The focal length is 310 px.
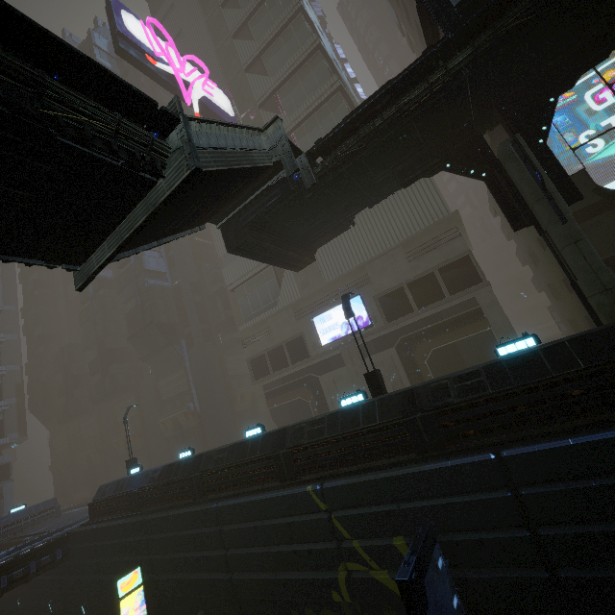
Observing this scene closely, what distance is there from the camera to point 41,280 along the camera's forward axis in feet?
206

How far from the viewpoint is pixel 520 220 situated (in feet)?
38.1

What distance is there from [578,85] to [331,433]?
2164 cm

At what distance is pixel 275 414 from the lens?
31234mm

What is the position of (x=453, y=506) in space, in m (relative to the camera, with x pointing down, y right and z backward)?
(5.71, 4.17, -8.81)

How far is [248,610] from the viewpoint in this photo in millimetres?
12789

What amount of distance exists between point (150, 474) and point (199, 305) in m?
25.5

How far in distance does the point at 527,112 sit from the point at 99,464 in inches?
2529

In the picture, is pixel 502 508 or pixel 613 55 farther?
pixel 613 55

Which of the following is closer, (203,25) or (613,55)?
(613,55)

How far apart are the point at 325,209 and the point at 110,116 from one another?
10800 mm

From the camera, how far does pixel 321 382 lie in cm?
2855

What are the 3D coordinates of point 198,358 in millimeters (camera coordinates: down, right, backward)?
(6327, -13423, -37844)

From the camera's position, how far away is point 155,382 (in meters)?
41.7

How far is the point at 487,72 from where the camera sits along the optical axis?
34.9 feet

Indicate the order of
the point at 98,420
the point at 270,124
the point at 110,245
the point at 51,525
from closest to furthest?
the point at 110,245 → the point at 270,124 → the point at 51,525 → the point at 98,420

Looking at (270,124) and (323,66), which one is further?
(323,66)

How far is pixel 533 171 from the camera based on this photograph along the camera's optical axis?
34.6 ft

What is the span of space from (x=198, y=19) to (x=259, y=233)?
47.5 m

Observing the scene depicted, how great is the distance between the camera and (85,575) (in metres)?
19.8

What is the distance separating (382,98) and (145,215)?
9.45m

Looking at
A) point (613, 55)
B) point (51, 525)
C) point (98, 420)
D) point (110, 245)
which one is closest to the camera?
point (110, 245)

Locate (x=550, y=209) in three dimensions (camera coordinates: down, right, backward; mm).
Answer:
(-3298, 8205, -10398)
